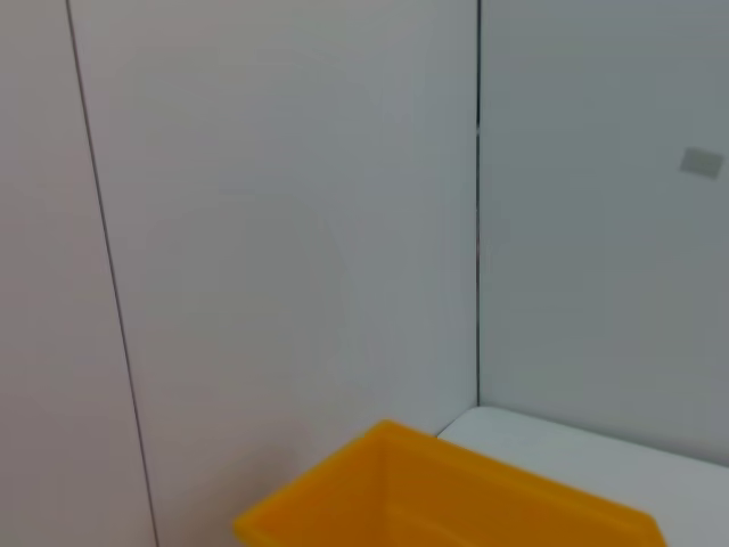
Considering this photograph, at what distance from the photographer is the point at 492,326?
2.332 feet

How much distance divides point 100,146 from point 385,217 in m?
0.257

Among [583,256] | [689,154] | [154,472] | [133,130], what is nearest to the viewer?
[133,130]

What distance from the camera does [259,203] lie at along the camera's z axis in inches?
18.26

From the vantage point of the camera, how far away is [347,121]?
20.33 inches

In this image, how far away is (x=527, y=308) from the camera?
2.246 feet

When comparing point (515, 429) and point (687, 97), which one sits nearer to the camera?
point (687, 97)

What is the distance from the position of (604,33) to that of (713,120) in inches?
4.39

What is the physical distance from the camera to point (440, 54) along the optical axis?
591 mm

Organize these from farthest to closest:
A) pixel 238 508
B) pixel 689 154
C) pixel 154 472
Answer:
1. pixel 689 154
2. pixel 238 508
3. pixel 154 472

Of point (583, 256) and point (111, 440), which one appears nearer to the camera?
point (111, 440)

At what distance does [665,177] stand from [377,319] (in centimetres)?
26.7

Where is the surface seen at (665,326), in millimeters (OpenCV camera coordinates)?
(272, 44, 619)

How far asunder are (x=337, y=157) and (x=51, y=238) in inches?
8.76

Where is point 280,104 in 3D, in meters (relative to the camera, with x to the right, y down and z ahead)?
(-0.051, -0.115, 0.463)

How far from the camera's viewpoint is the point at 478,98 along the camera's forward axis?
64.9 centimetres

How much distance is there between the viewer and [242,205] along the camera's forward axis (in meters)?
0.453

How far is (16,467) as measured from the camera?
0.364 metres

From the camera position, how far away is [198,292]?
1.436 feet

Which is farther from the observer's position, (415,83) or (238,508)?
(415,83)

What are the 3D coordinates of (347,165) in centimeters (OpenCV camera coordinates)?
(-0.7, -8.4, 52.5)

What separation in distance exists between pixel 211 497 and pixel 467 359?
0.329m

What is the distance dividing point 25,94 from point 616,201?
47.3 cm
